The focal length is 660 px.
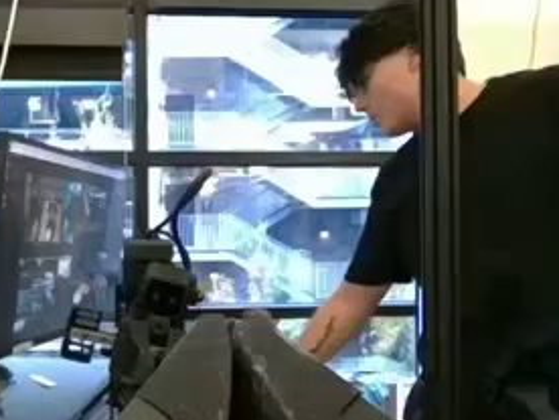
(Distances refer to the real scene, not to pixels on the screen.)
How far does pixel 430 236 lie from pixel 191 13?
2.88 meters

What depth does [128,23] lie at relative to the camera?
3.33 m

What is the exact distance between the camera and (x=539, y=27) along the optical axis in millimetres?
3482

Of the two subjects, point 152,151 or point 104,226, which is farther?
point 152,151

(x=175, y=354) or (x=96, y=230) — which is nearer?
(x=175, y=354)

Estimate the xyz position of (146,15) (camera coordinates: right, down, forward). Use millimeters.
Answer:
(-691, -1007, 3348)

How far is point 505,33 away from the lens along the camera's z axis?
136.82 inches

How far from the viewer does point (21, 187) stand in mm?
1040

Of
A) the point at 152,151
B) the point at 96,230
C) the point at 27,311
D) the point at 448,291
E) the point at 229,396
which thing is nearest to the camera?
the point at 229,396

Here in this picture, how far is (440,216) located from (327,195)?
2.76 meters

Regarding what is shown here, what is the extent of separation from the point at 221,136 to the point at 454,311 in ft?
8.89

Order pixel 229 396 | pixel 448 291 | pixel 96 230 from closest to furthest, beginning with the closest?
pixel 229 396 → pixel 448 291 → pixel 96 230

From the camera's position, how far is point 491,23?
136.86 inches

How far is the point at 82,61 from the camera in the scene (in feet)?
10.70

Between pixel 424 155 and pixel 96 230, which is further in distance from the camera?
pixel 96 230

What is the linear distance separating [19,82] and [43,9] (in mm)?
393

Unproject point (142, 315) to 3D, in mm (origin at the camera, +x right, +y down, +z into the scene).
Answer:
(-144, 111, 674)

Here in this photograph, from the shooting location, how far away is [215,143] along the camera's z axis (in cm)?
343.6

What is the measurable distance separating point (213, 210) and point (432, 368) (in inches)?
104.42

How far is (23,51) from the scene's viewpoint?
317.6 cm

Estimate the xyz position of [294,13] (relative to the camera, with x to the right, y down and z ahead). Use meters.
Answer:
(0.064, -1.039, 3.565)

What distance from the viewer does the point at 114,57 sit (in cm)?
331.2

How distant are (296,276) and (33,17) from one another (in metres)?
1.91
